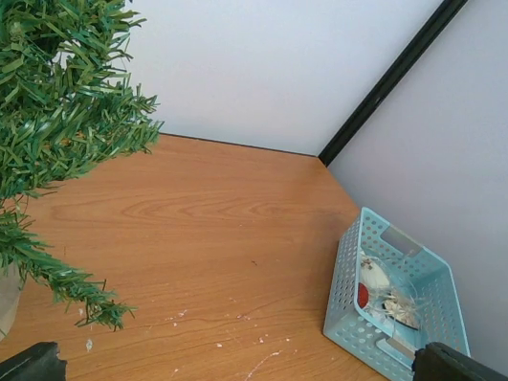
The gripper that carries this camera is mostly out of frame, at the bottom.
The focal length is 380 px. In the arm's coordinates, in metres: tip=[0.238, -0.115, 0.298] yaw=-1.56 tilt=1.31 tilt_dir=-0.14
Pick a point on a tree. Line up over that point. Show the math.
Tree: pixel (8, 124)
Where the gripper would land: below the image
Offset right in the image ~ -0.107 m
Offset up in the image ~ 0.130 m
Image right, in the arm's axes = (cos(yaw), sin(yaw)) = (cos(-1.56), sin(-1.56)) = (0.011, -1.000)
Image up, in the arm's axes = (-sin(yaw), cos(yaw)) = (1.000, 0.011)
Move = offset right * image right + offset up * image up = -0.107 * (0.011, -1.000) + 0.130 * (1.000, 0.011) = (0.129, 0.108) m
Target = tip + move = (0.238, -0.115) + (0.129, 0.108) = (0.367, -0.007) m
Length of the move = sqrt(0.129**2 + 0.108**2) = 0.168 m
Already lined up (within 0.02 m)? 0.168 >= 0.02, so no
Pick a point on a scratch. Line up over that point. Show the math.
Scratch: pixel (252, 372)
Where the gripper would land: below the image
Offset right in the image ~ 0.175 m
Offset up in the image ~ 0.173 m
Image right, in the arm's axes = (cos(yaw), sin(yaw)) = (cos(-1.56), sin(-1.56)) = (0.011, -1.000)
Image up, in the arm's axes = (-sin(yaw), cos(yaw)) = (1.000, 0.011)
Move = offset right * image right + offset up * image up = 0.175 * (0.011, -1.000) + 0.173 * (1.000, 0.011) = (0.175, -0.173) m
Target = tip + move = (0.238, -0.115) + (0.175, -0.173) = (0.413, -0.288) m
Length of the move = sqrt(0.175**2 + (-0.173)**2) = 0.246 m
Already lined up (within 0.02 m)? 0.246 >= 0.02, so no
